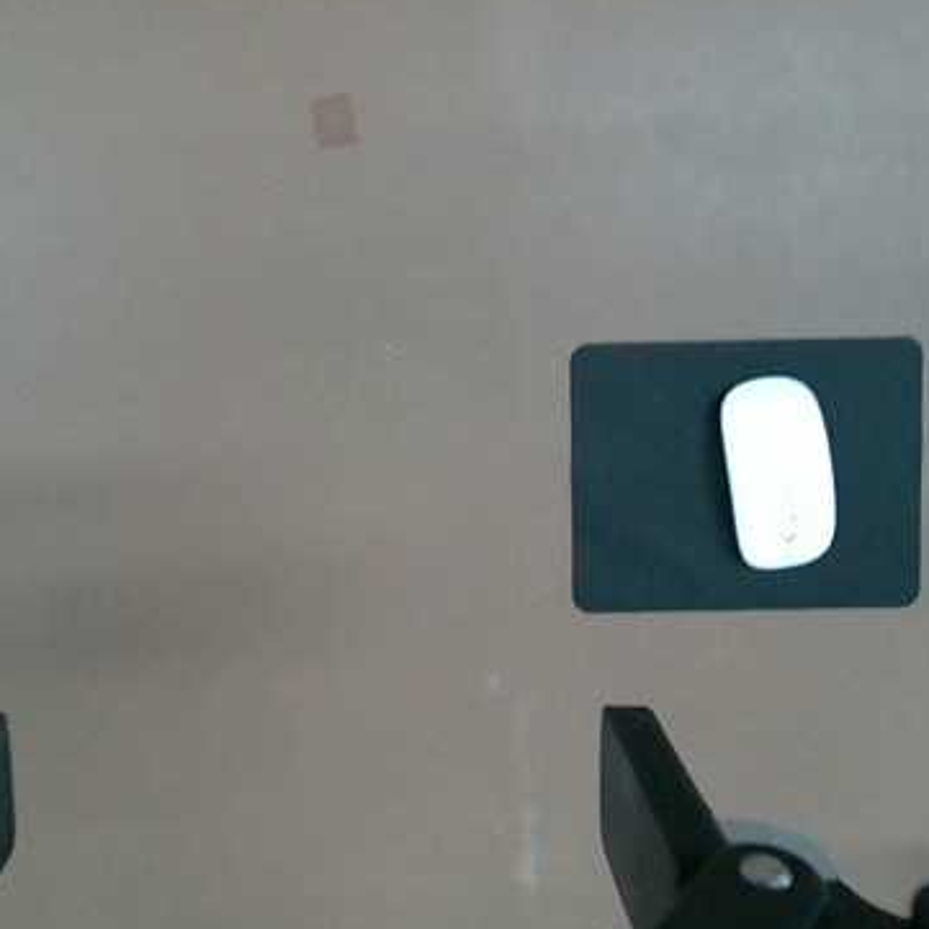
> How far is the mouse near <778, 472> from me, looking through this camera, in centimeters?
Around 56.9 centimeters
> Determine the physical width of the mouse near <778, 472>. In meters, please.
Around 0.062 meters
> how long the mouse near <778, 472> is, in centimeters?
Around 11.1 centimeters
